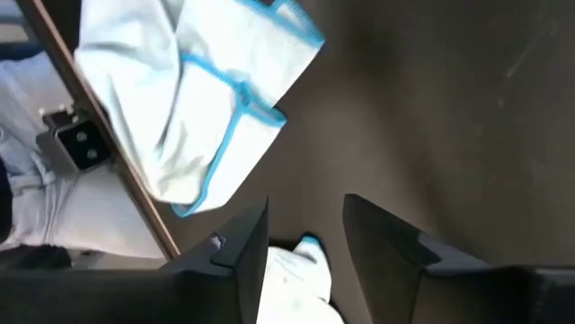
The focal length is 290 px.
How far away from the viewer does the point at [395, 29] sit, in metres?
0.215
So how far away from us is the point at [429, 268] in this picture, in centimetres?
5.9
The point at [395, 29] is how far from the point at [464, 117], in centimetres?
8.8
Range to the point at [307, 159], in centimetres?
27.1
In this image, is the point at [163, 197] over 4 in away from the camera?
yes
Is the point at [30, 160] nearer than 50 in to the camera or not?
yes
